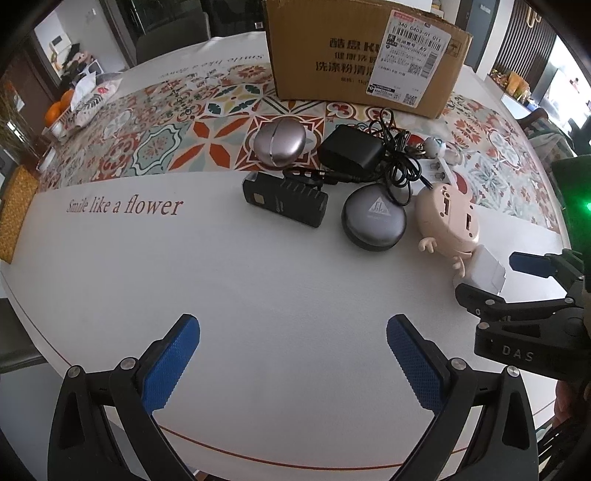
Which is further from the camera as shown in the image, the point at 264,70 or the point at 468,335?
the point at 264,70

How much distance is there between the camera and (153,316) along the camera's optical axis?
0.562 ft

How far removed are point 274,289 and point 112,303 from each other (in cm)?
17.6

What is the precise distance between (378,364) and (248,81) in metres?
0.412

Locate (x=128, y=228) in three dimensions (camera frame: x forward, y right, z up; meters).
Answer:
(0.205, -0.185, 0.026)

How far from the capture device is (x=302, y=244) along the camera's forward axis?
186 mm

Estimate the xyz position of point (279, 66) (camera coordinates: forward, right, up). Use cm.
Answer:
(19.8, -1.6, 21.5)

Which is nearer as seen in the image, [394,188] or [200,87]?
[394,188]

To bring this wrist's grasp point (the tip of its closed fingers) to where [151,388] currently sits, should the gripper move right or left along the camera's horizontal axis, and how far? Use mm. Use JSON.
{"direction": "left", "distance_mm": 50}

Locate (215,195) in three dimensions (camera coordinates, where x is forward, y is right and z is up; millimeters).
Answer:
(208, -76, 54)

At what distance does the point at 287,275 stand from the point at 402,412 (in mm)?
150

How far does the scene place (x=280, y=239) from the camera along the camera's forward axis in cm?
18.8

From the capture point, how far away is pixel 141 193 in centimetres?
22.0

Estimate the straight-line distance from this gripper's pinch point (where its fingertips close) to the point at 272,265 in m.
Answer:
0.058

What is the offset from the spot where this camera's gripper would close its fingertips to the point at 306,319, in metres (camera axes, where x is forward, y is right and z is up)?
(0.034, 0.010, -0.016)

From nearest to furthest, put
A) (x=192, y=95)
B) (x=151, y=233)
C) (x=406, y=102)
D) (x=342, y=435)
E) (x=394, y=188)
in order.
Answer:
(x=342, y=435), (x=394, y=188), (x=151, y=233), (x=406, y=102), (x=192, y=95)

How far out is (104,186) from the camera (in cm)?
23.5

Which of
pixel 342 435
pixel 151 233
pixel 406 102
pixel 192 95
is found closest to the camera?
pixel 342 435

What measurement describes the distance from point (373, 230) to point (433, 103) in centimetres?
22.4

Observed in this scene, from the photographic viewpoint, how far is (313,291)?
0.172 meters

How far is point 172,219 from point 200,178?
53 mm

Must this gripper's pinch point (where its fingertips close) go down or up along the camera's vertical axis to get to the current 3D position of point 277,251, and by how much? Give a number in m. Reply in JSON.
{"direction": "up", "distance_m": 0.035}

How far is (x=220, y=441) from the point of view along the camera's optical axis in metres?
0.131

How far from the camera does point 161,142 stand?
25.0 cm

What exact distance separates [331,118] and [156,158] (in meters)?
0.228

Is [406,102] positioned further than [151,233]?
Yes

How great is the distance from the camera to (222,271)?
182 millimetres
